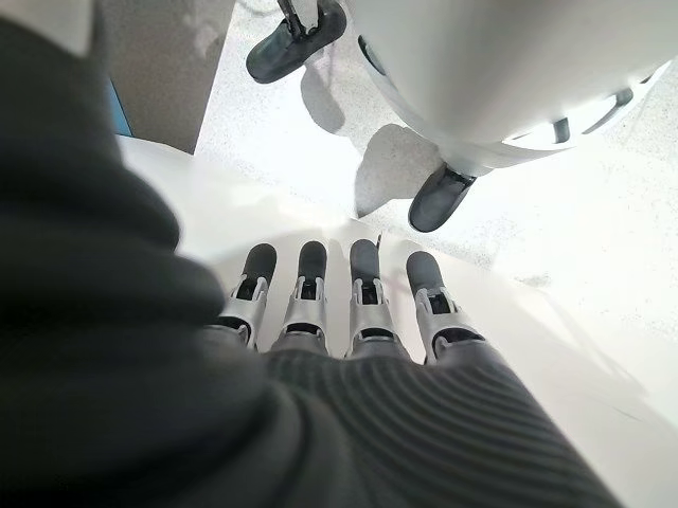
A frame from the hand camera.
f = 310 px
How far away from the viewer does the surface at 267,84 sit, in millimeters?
Approx. 561 millimeters.
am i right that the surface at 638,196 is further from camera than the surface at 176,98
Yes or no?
No.
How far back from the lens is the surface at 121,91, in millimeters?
Approx. 623 millimeters.
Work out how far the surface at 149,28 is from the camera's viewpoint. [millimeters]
Approx. 597 millimeters.
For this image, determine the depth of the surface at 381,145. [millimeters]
Approx. 523 millimeters.
